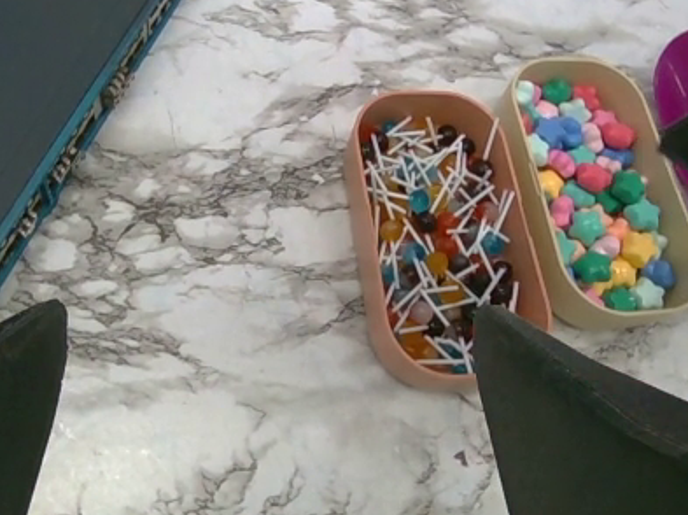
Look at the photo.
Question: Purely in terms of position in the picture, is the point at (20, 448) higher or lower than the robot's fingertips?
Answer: lower

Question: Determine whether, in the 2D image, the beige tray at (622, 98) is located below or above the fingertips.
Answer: above

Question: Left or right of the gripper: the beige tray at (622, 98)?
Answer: right

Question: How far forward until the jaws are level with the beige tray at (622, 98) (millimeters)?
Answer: 310 millimetres

